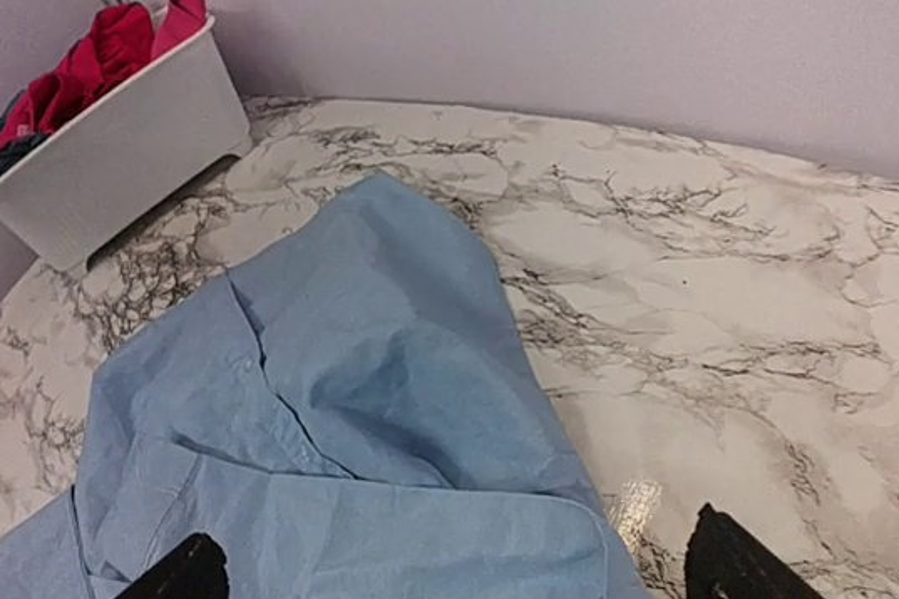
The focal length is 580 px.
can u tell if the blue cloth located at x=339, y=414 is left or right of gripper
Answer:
left
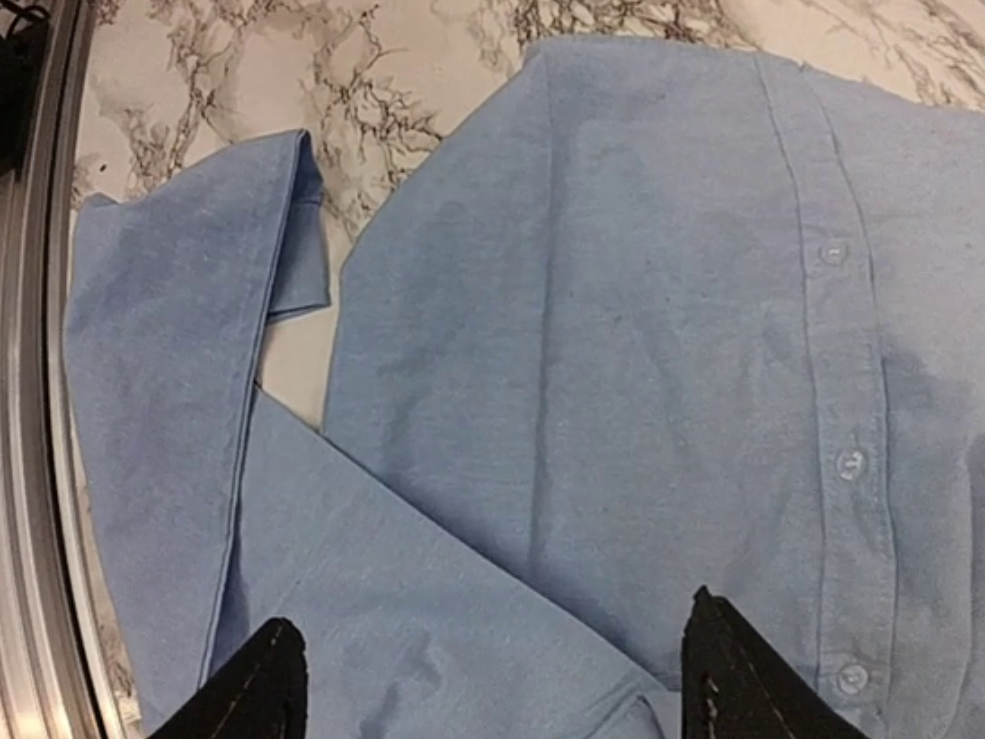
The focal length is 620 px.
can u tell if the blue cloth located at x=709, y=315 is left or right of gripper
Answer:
right
